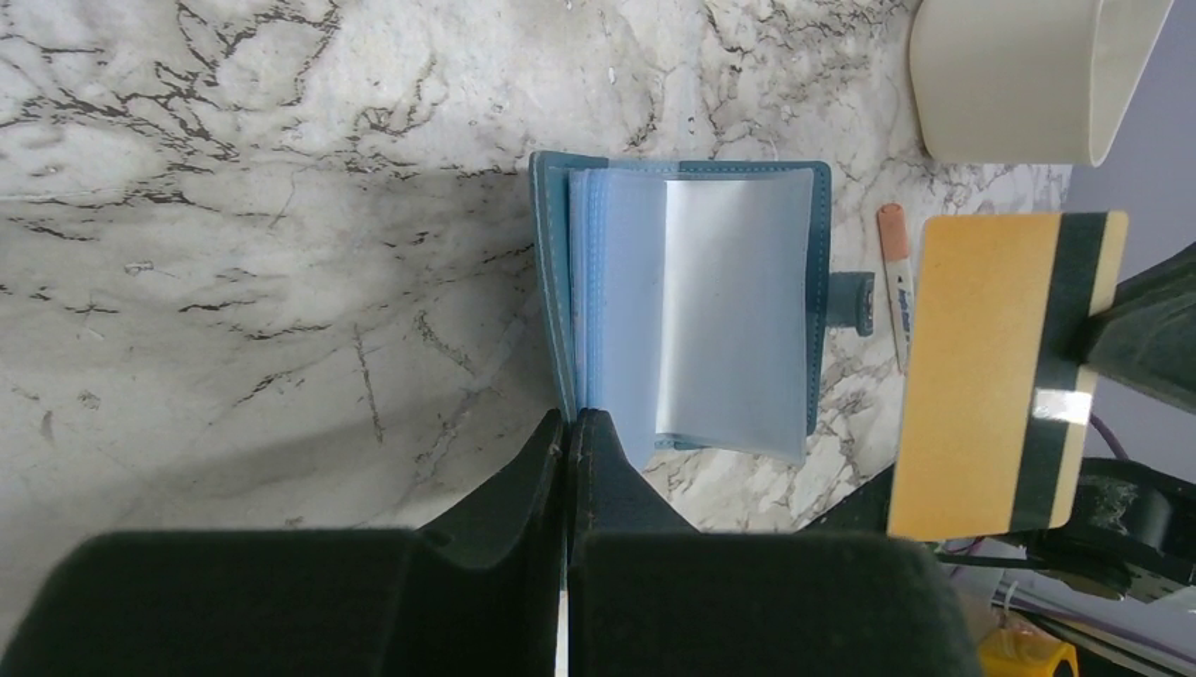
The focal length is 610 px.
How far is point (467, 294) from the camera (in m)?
0.17
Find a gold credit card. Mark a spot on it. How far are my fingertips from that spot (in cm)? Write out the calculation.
Where the fingertips would meet: at (573, 422), depth: about 14.9 cm
Gold credit card: at (1018, 271), depth: about 14.4 cm
Ahead = object depth - fingertip depth = 14.4 - 14.9 = -0.5 cm
Right of the fingertips: about 10.6 cm
Down from the fingertips: about -3.6 cm
Distance = sqrt(ahead^2 + right^2 + down^2) = sqrt((-0.5)^2 + 10.6^2 + (-3.6)^2) = 11.2 cm
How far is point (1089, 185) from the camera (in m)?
0.62
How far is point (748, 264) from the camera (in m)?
0.17
